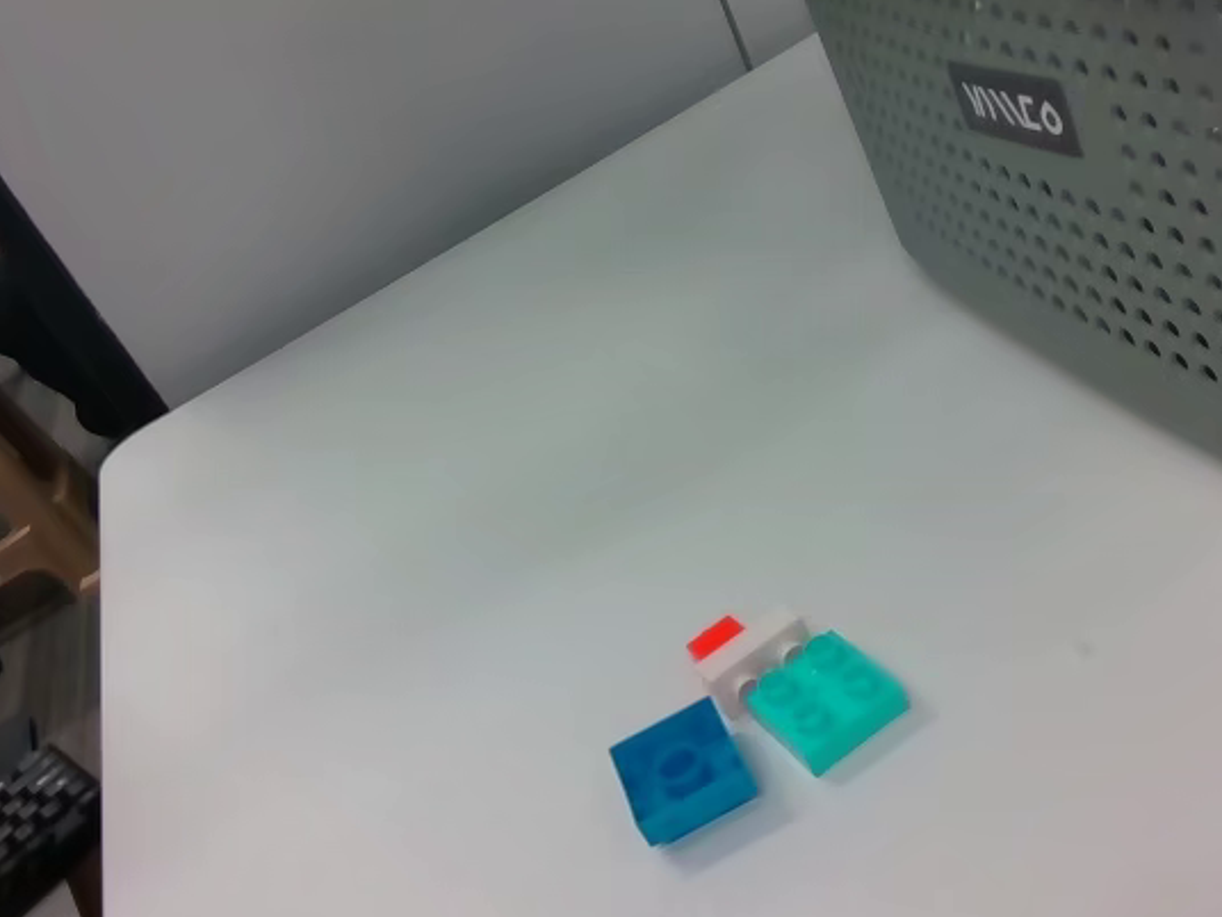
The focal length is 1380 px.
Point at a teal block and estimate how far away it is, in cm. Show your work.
Position in the image: (826, 701)
Opposite edges: (777, 736), (872, 664)
Size in pixels = sqrt((872 - 777)^2 + (736 - 664)^2) = 119 px
Actual size ≈ 3.1 cm
Depth = focal length * actual size / size in pixels = 1380 * 3.1 / 119 = 35.9 cm
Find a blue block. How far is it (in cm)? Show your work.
Position in the image: (682, 774)
Opposite edges: (629, 801), (734, 745)
Size in pixels = sqrt((734 - 629)^2 + (801 - 745)^2) = 119 px
Actual size ≈ 3.1 cm
Depth = focal length * actual size / size in pixels = 1380 * 3.1 / 119 = 35.9 cm
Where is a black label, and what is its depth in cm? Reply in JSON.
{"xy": [1017, 108], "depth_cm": 36.3}
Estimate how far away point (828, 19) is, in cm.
45.7
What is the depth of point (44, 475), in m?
2.54
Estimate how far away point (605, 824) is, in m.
0.37
